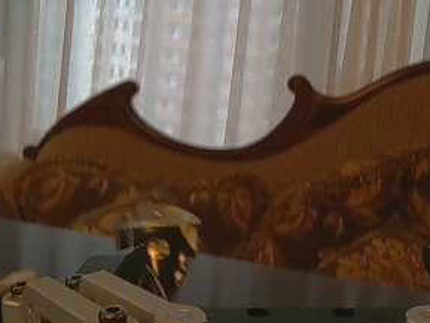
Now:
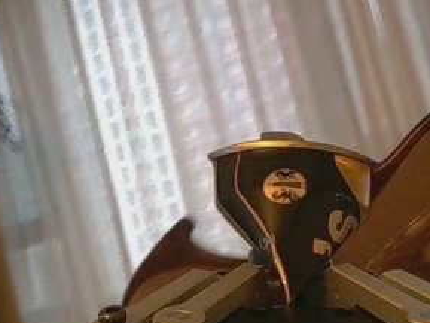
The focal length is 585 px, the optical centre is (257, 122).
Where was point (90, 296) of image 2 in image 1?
[15, 125]
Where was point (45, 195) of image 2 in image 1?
[0, 9]
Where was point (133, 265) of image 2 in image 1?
[66, 109]
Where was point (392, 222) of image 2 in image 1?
[330, 157]
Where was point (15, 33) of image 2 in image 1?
out of view
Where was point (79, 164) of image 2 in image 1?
out of view
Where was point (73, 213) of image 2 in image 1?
[23, 37]
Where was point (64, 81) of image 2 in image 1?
out of view
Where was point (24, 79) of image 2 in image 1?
out of view
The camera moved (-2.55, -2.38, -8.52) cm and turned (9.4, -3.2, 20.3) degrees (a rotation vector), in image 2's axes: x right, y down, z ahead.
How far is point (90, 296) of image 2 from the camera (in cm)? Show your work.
In image 1: (15, 125)
Lens distortion: small
Corrected for the turn = (15, 125) rotated by (-9.4, 3.2, -20.3) degrees = (79, 298)
Parallax in x = 79 - 90 = -11 px
Pixels from centre = 79 - 257 = -178 px
Depth = (focal length * move right - pixels from centre * move ahead) / parallax = (585 * (-2.55) - (-178) * (-8.52)) / (-11) = (-1491.75 - 1516.56) / (-11) = -3008.31 / (-11) = 273.5 cm
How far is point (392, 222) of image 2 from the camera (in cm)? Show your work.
In image 1: (330, 157)
Lens distortion: small
Corrected for the turn = (330, 157) rotated by (-9.4, 3.2, -20.3) degrees = (390, 219)
Parallax in y = 219 - 222 = -3 px, too small to triangulate
Depth by eye ~ 175.7 cm
